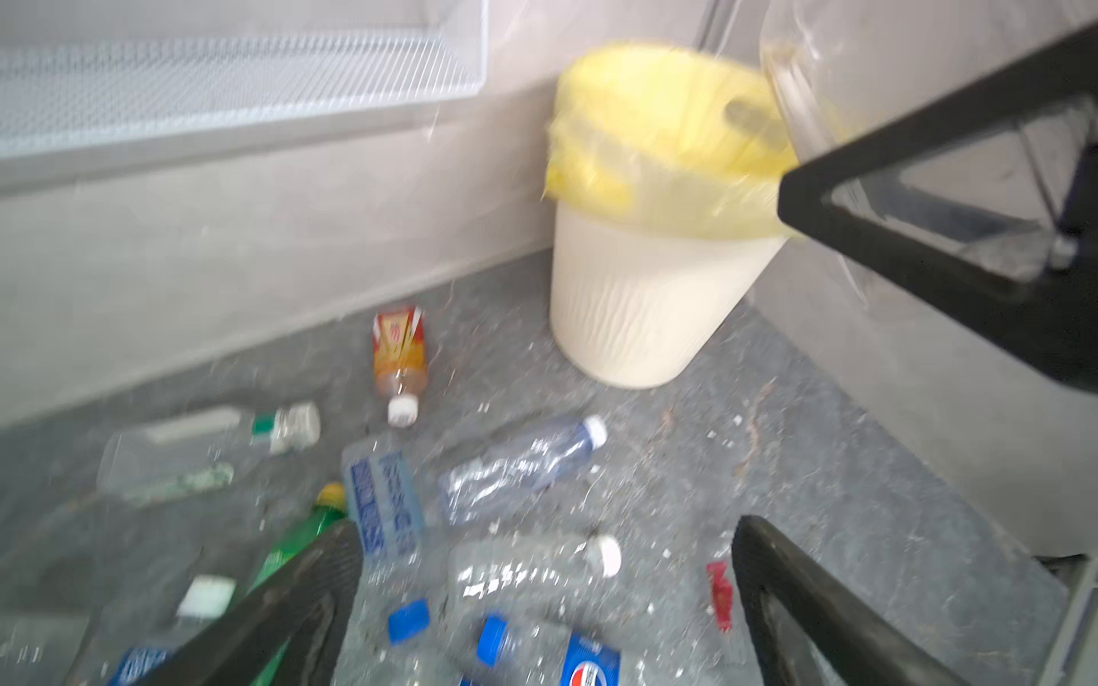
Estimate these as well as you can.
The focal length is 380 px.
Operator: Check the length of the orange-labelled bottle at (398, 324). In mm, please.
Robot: 133
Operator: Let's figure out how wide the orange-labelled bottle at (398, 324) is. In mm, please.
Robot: 57
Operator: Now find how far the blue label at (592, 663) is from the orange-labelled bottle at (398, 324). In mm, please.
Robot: 364
